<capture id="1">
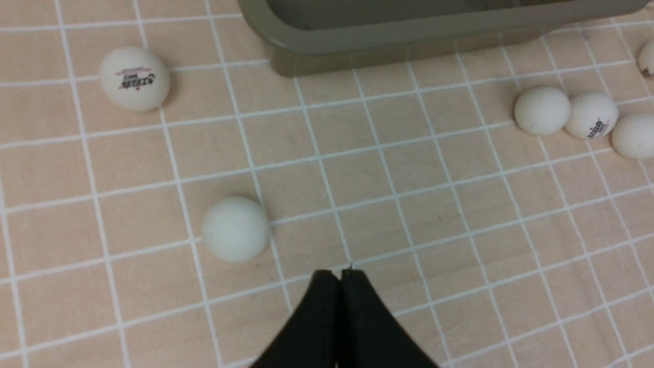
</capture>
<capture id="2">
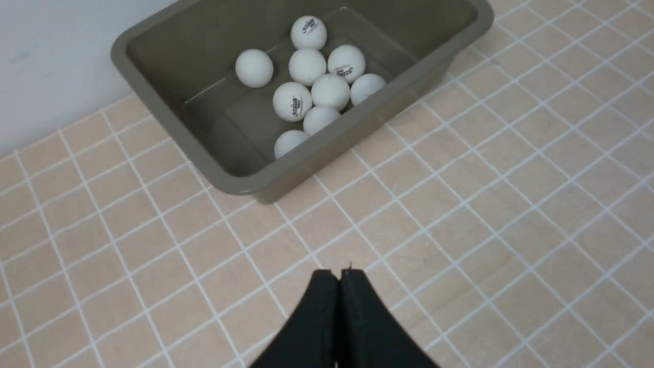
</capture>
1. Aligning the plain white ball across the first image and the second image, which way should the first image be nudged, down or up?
Up
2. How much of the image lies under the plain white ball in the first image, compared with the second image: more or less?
Less
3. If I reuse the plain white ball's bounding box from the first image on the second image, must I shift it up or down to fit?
Up
